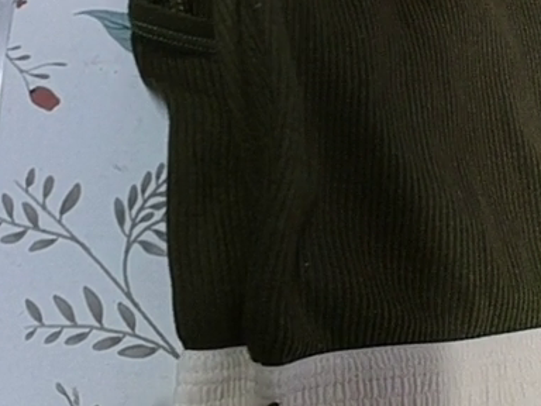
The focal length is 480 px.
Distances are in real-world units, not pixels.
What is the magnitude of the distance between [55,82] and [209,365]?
0.080 metres

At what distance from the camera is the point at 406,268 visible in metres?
0.115

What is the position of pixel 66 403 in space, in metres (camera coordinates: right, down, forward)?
(-0.043, 0.045, 0.093)

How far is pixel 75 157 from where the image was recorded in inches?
4.26

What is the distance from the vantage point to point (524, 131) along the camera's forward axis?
13.7cm

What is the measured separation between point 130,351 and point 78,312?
0.58 inches

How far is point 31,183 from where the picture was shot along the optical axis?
10.4 cm

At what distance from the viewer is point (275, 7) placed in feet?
0.411

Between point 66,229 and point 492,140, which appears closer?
point 66,229

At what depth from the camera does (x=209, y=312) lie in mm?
102

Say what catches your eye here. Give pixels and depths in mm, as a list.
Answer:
- waistband (417,403): 106 mm

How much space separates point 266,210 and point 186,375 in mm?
41

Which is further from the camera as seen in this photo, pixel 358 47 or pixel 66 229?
pixel 358 47

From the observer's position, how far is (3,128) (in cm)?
10.5

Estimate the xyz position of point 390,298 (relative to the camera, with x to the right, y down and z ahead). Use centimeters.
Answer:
(2.9, 2.3, 11.2)

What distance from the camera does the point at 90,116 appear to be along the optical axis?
0.369 feet

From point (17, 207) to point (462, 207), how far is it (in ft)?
0.369

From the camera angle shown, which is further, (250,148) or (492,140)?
(492,140)
